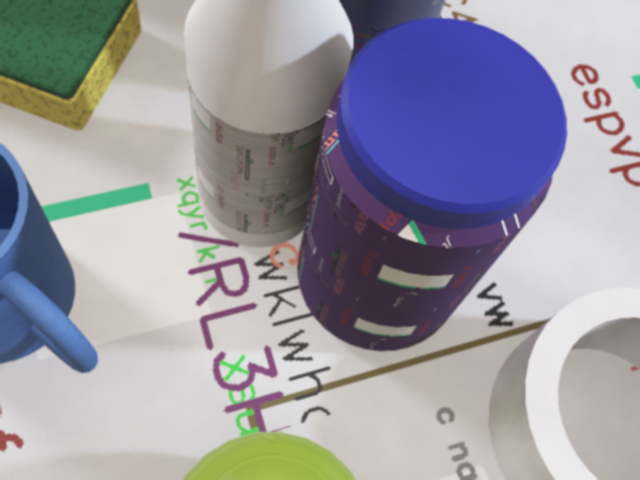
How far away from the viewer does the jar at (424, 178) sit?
8.8 inches

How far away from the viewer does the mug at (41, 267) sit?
11.5 inches

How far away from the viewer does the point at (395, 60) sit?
9.4 inches

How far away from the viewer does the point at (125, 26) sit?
15.1 inches

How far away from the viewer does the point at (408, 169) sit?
8.8 inches

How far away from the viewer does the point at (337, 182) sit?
9.5 inches

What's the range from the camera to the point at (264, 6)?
9.2 inches

